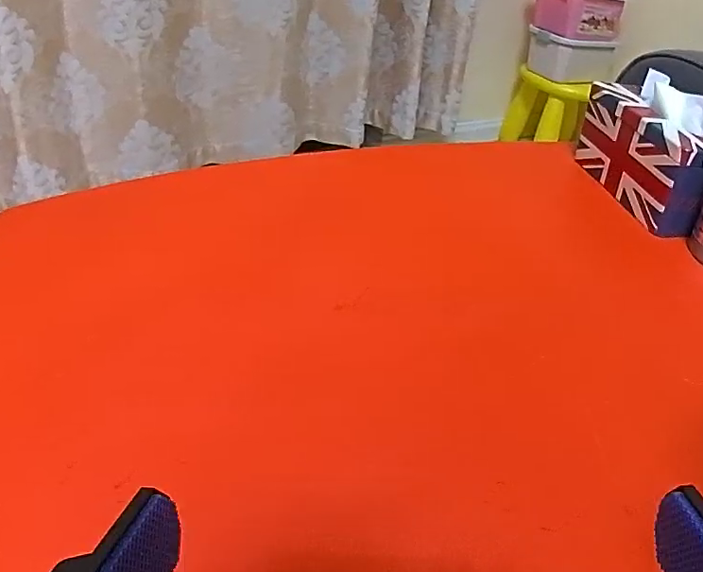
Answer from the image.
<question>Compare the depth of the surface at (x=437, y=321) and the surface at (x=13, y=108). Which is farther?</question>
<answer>surface at (x=13, y=108)</answer>
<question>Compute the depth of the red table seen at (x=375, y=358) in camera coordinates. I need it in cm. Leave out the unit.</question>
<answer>36.3</answer>
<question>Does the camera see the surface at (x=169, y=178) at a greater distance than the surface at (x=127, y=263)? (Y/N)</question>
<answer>Y.</answer>
